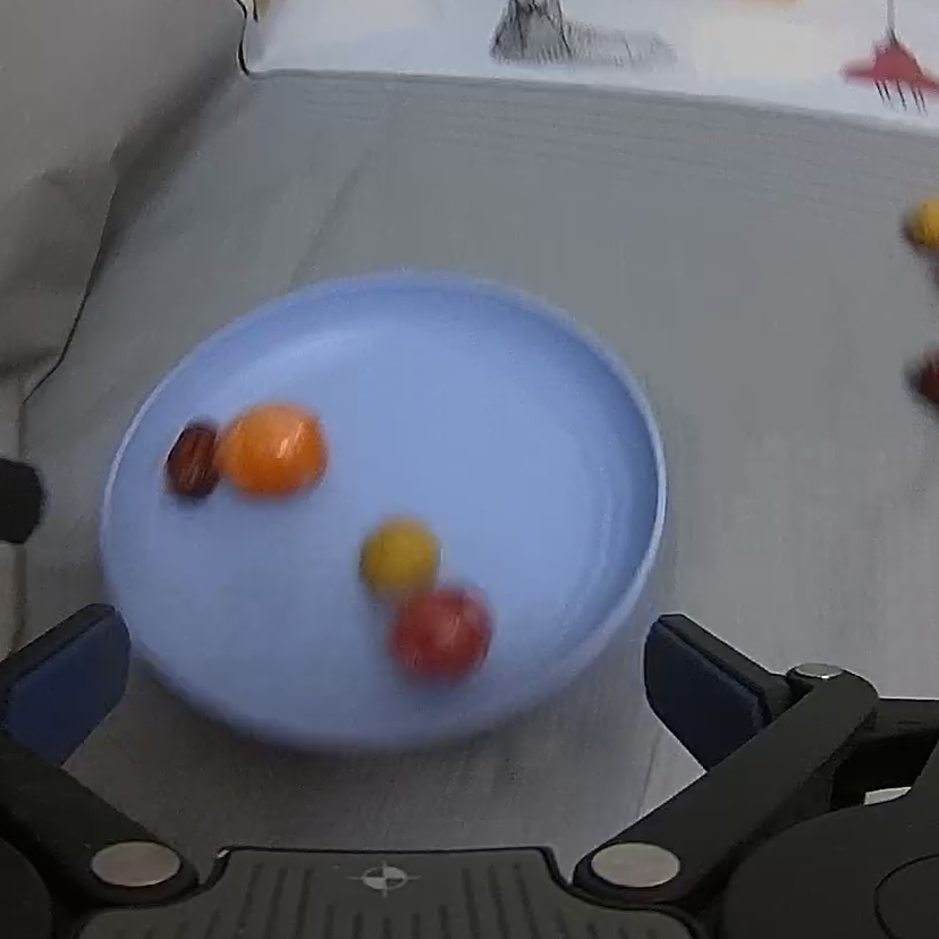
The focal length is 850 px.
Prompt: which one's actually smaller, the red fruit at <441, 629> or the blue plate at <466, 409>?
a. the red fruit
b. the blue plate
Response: a.

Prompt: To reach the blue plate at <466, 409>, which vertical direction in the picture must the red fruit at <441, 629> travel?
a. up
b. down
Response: a.

